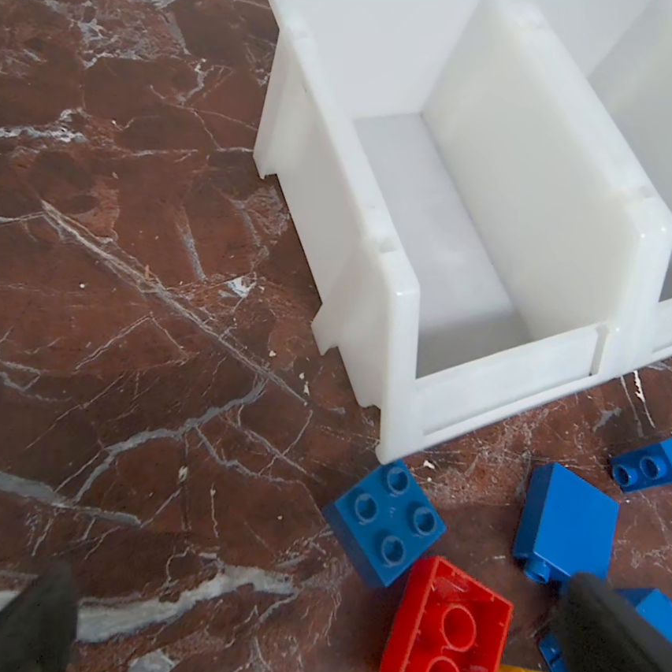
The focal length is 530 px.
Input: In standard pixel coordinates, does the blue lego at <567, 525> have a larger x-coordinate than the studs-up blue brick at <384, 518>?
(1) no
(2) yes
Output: (2)
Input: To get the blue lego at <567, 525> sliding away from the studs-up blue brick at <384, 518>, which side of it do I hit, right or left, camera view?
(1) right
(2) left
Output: (2)
